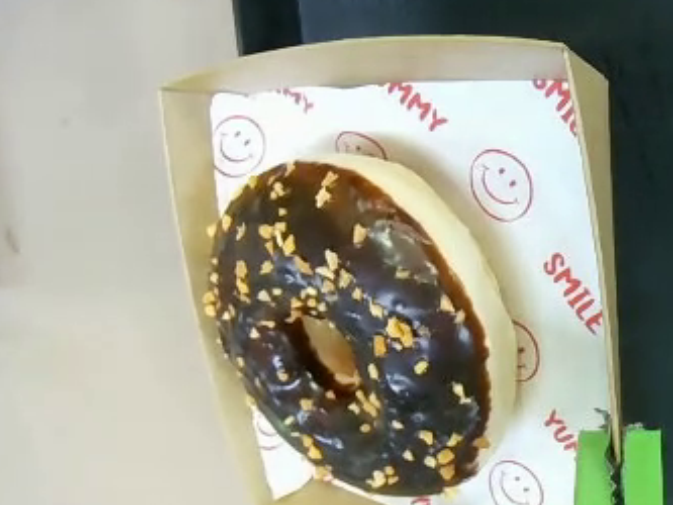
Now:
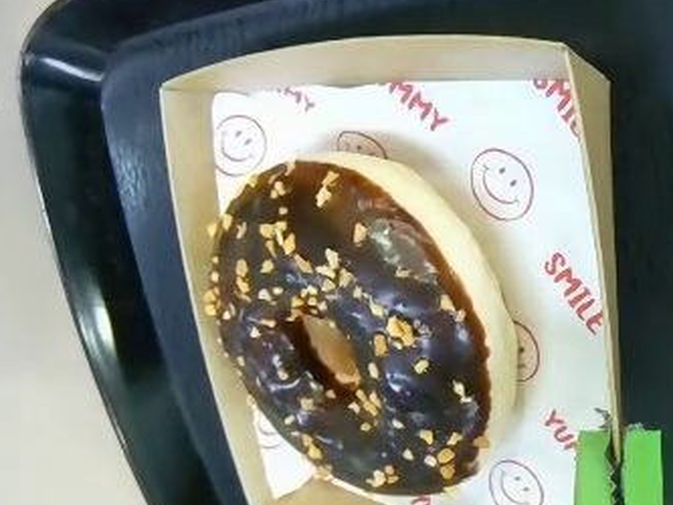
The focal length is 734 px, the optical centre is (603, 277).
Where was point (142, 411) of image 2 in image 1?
hidden
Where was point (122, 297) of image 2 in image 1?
hidden
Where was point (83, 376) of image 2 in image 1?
hidden
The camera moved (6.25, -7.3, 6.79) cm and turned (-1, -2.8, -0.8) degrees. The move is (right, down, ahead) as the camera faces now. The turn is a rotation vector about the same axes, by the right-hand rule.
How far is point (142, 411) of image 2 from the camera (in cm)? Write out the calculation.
In image 1: hidden, so can't triangulate
Estimated depth ≈ 24.5 cm
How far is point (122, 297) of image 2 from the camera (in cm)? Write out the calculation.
In image 1: hidden, so can't triangulate
Estimated depth ≈ 23.4 cm
